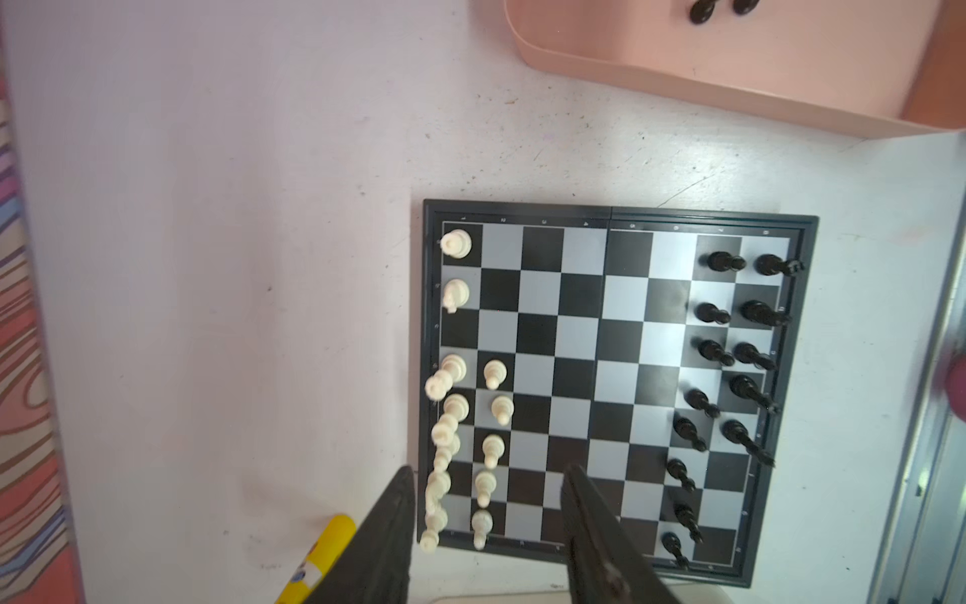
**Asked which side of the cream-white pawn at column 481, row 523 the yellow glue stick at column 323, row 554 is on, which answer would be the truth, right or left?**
Left.

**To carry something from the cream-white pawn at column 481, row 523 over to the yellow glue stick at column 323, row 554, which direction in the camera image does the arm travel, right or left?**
Left.

